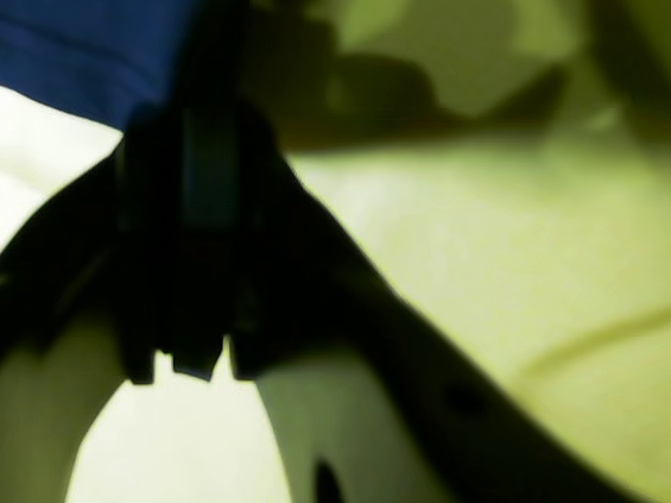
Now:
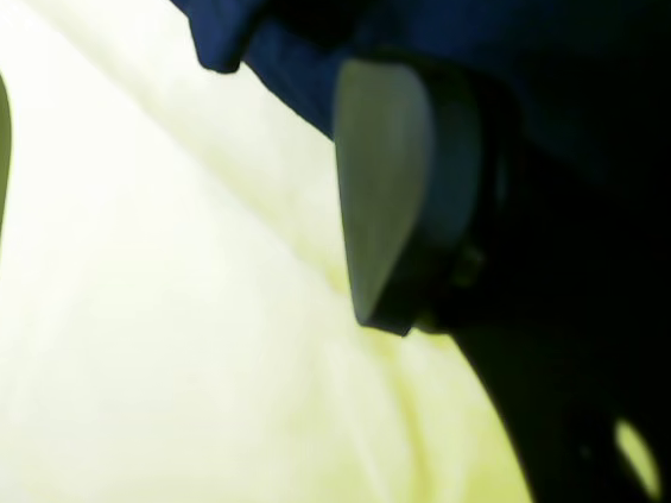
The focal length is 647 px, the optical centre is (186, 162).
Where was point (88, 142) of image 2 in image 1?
out of view
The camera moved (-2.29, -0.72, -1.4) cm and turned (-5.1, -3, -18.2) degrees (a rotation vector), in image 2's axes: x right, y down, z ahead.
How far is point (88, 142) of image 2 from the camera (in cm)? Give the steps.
Same point in image 1: out of view, so can't triangulate
Estimated depth ≈ 26.0 cm
